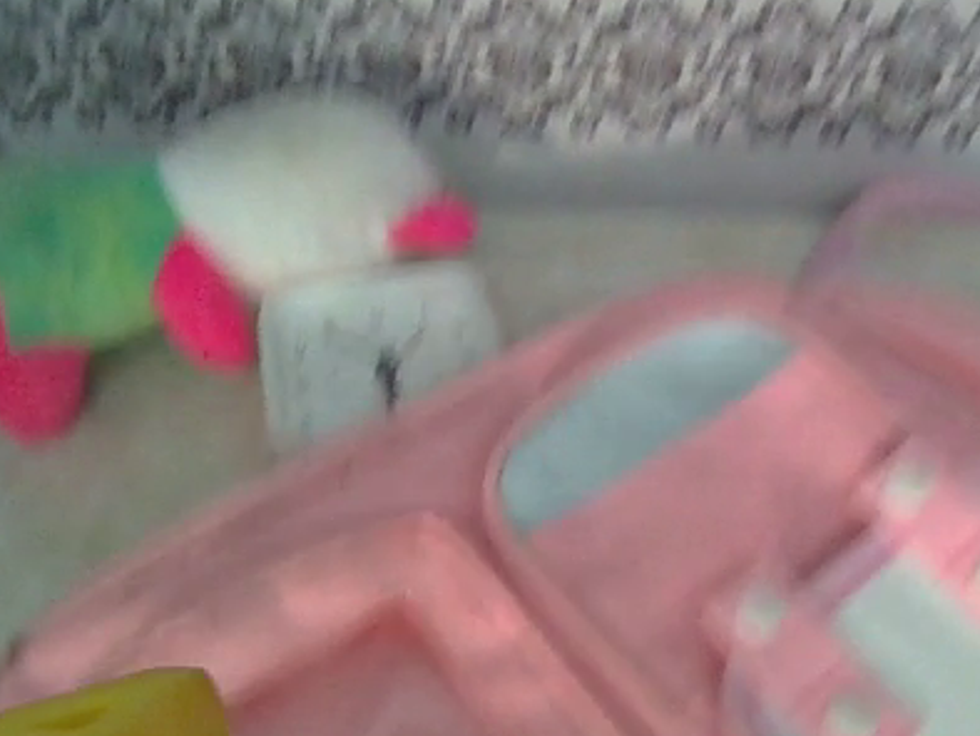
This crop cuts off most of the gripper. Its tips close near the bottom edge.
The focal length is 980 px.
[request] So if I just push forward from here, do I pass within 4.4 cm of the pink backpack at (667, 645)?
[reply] no
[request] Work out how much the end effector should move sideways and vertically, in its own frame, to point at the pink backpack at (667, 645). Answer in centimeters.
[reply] 0.9 cm right / 9.6 cm down
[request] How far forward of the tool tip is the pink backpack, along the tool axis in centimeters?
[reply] about 11.9 cm
